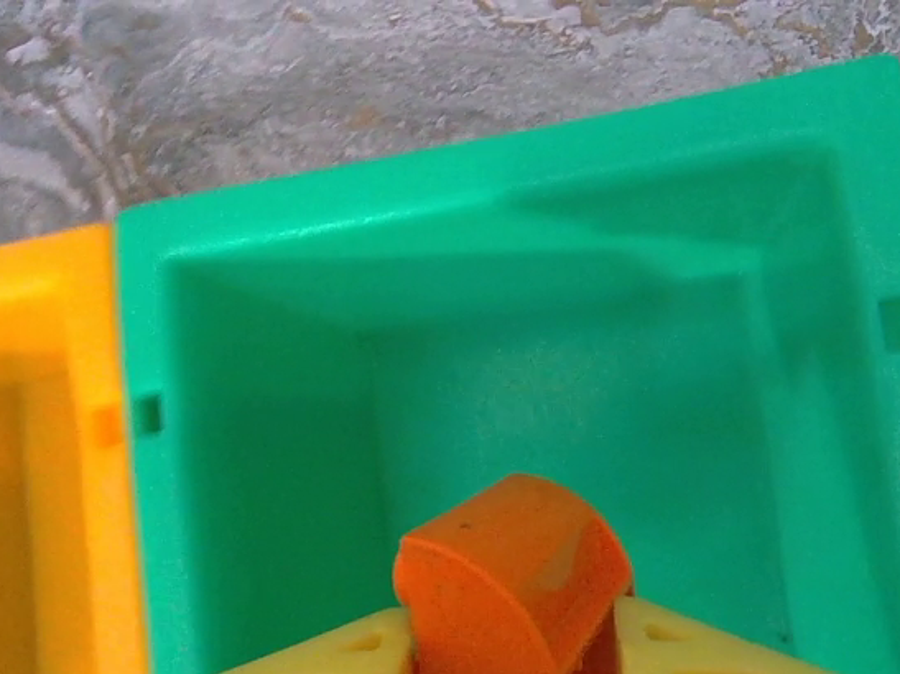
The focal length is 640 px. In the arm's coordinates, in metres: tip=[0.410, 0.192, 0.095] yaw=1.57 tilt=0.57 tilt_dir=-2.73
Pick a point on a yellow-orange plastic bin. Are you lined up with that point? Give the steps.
Yellow-orange plastic bin: at (63, 664)
Where the gripper would land: (513, 638)
Error right in the picture ≈ -0.160 m
Error up in the picture ≈ -0.038 m
Picture right, in the arm's axes = (cos(yaw), sin(yaw)) = (cos(1.57), sin(1.57)) = (0.001, 1.000)
Picture up, in the arm's axes = (-sin(yaw), cos(yaw)) = (-1.000, 0.001)
Move = error right × picture right + error up × picture up = -0.160 × (0.001, 1.000) + (-0.038) × (-1.000, 0.001) = (0.038, -0.160) m
Target = tip + move = (0.410, 0.192) + (0.038, -0.160) = (0.448, 0.032) m
Length of the move = √(0.038² + (-0.160)²) = 0.164 m
Lined up (within 0.02 m)? 0.164 ≥ 0.02, so no
